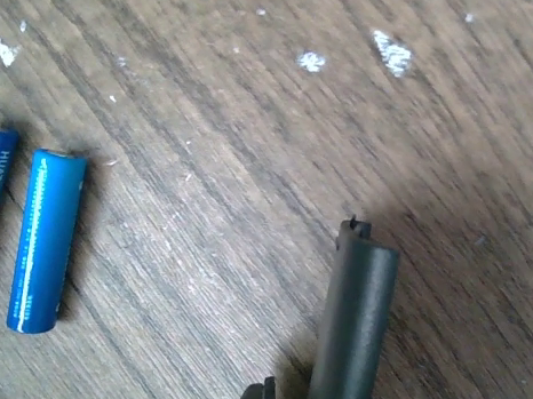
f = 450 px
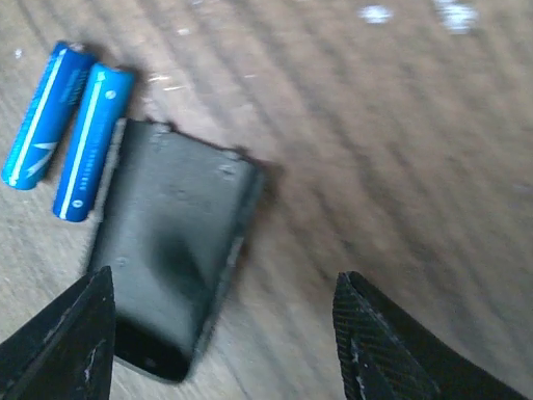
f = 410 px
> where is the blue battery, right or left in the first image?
left
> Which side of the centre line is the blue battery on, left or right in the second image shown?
left
